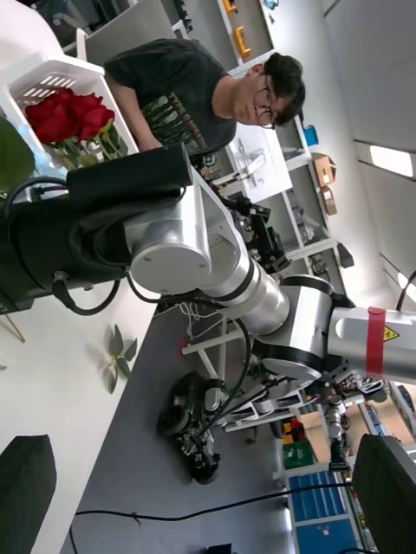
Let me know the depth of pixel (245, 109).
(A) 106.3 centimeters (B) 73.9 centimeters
(A) 106.3 centimeters
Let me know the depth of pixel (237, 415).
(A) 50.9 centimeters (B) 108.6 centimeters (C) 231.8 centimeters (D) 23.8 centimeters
(C) 231.8 centimeters
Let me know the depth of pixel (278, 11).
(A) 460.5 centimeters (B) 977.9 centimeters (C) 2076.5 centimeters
(A) 460.5 centimeters
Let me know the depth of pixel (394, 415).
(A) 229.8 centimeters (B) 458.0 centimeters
(B) 458.0 centimeters
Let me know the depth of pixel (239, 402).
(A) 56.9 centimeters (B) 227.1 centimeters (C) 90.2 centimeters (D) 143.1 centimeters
(B) 227.1 centimeters
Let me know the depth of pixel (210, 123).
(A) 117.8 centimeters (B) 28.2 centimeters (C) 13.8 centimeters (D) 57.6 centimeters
(A) 117.8 centimeters
